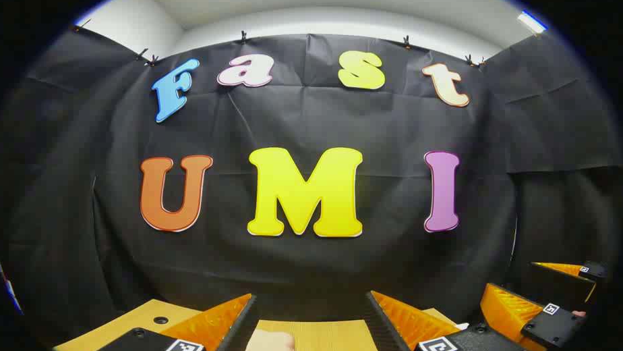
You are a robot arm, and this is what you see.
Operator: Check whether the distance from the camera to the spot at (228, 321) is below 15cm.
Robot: yep
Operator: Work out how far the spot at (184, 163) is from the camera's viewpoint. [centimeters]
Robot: Roughly 62cm from the viewpoint.
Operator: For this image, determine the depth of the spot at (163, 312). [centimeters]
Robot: Maybe 44cm.
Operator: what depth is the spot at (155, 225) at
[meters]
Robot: Around 0.57m.
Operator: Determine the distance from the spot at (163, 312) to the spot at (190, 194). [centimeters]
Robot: 47cm or so.
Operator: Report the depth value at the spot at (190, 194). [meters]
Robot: Looks like 0.59m.
